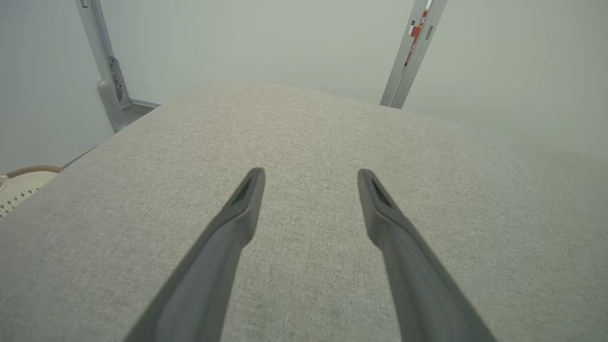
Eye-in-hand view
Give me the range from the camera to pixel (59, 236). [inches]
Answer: Roughly 6.9 in.
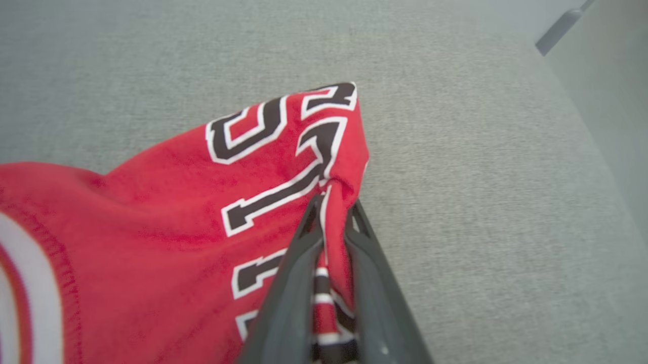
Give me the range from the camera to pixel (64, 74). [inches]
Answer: Roughly 5.8 in.
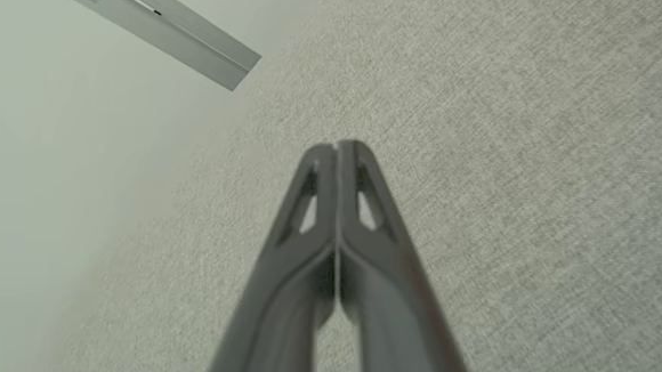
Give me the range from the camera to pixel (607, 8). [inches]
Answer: Roughly 7.5 in.
